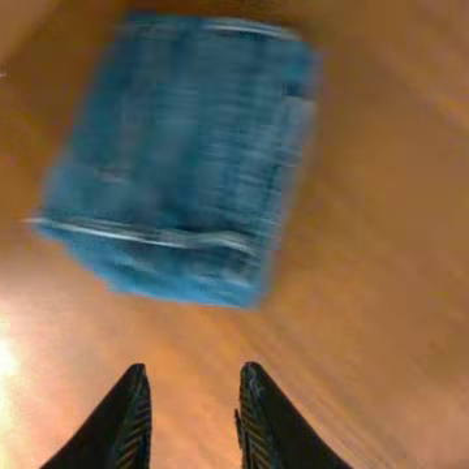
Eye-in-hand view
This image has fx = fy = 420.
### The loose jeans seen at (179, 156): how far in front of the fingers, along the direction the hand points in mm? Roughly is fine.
277 millimetres

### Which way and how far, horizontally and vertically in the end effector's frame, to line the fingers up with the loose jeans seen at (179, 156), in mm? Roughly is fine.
17 millimetres to the left; 25 millimetres down

